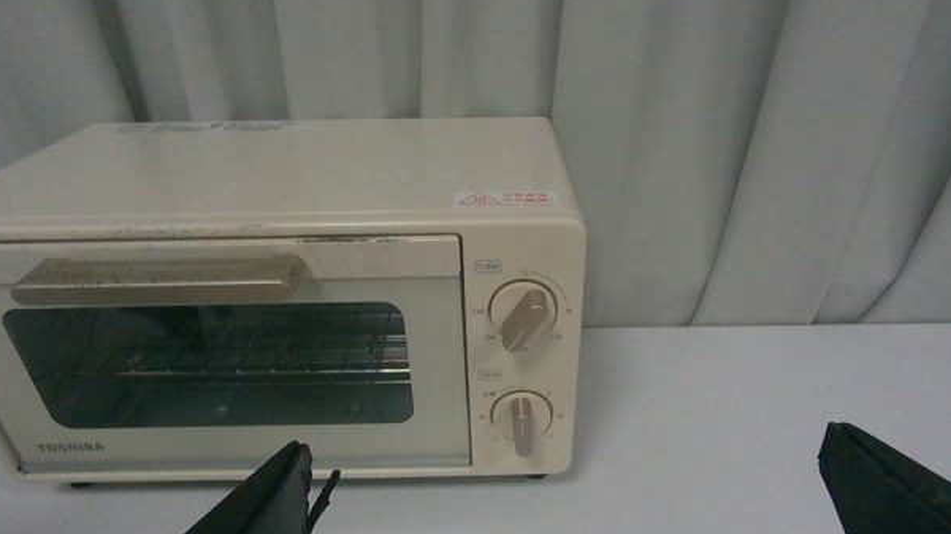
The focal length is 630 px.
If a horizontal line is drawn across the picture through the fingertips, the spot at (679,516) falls below it.
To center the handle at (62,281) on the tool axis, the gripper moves 21.0 centimeters left and 6.8 centimeters down.
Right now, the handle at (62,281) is 28.7 centimeters from the gripper tips.
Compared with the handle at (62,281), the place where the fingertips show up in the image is lower.
